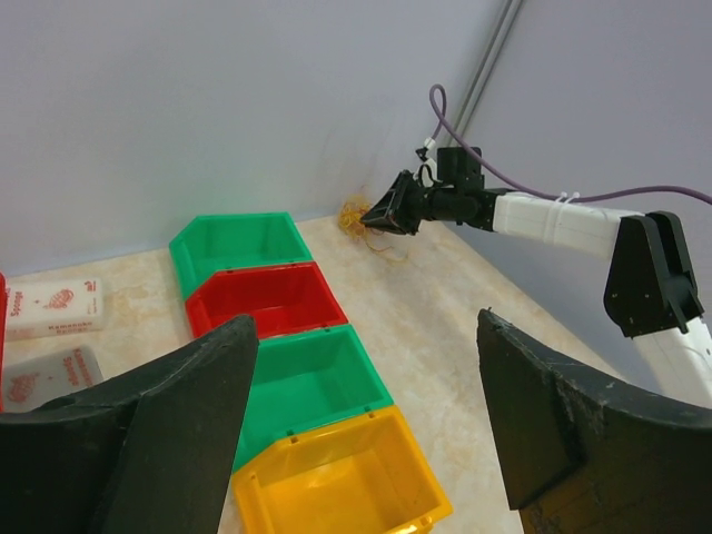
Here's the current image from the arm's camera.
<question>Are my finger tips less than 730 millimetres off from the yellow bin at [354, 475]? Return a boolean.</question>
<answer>True</answer>
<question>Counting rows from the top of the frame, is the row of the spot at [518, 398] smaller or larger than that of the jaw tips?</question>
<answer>Larger</answer>
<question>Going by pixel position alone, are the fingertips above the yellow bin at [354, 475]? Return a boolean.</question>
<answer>True</answer>
